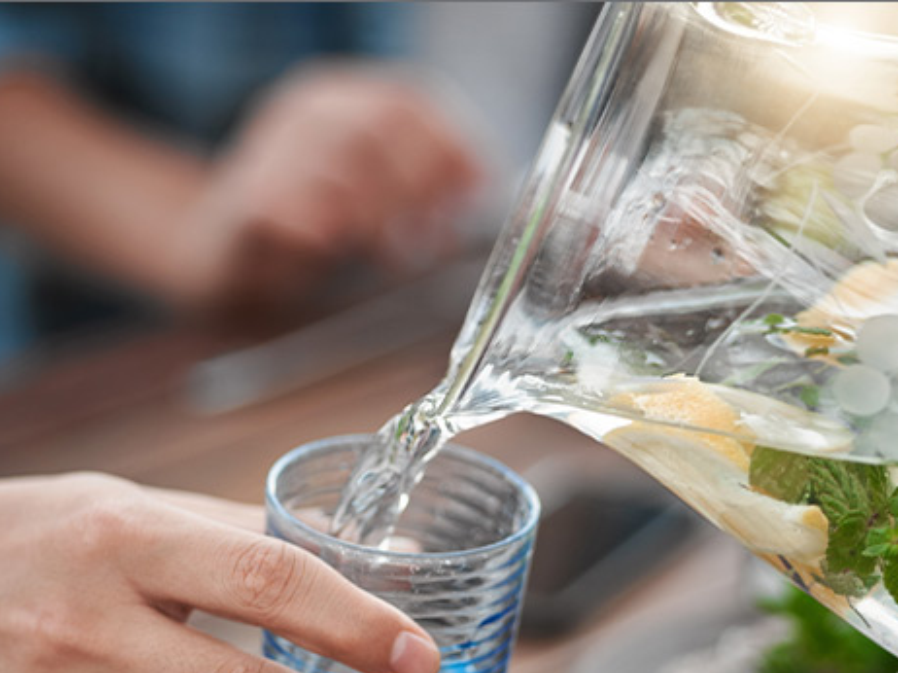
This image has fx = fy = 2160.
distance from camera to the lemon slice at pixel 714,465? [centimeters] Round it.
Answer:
Approximately 47 centimetres
